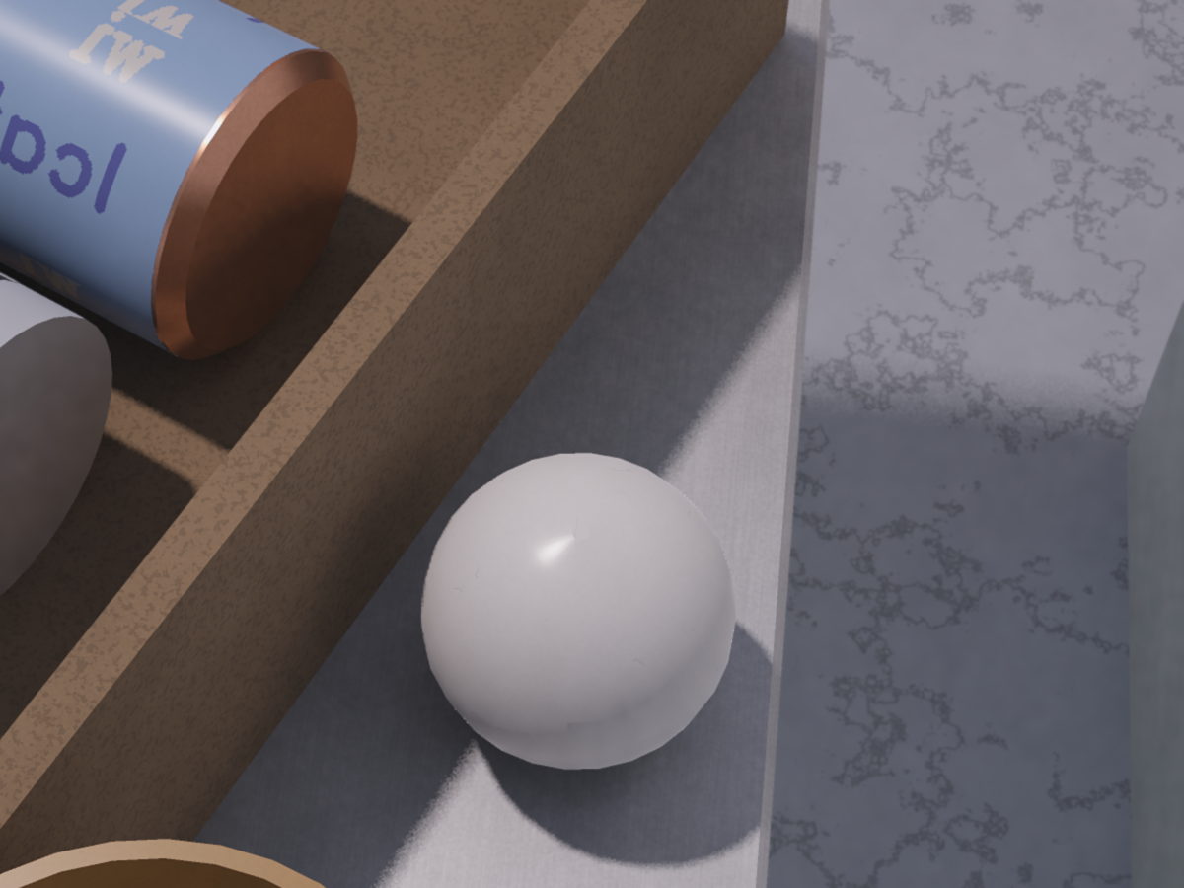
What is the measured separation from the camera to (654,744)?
17.17 inches

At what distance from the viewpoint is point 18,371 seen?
438 mm

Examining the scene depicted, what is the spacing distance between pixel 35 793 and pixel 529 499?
0.100 metres

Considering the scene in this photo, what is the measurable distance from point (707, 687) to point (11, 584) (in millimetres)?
138

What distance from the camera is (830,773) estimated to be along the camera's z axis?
4.545 feet

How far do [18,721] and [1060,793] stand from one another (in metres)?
1.071

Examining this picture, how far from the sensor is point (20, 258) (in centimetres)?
47.8

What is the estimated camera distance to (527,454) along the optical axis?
0.496 meters

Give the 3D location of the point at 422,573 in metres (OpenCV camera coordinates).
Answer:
(-0.033, 0.025, 0.482)

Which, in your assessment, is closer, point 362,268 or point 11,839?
point 11,839

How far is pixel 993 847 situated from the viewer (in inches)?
53.69

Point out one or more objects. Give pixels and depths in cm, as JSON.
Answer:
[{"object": "ball", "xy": [578, 611], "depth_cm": 41.7}]

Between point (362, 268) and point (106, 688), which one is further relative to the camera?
point (362, 268)

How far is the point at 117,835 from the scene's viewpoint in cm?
41.6

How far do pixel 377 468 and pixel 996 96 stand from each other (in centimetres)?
126.0

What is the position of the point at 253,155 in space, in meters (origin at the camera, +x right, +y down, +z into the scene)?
(-0.063, -0.054, 0.461)

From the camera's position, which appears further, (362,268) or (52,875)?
(362,268)

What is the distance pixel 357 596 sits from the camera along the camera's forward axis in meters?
0.471
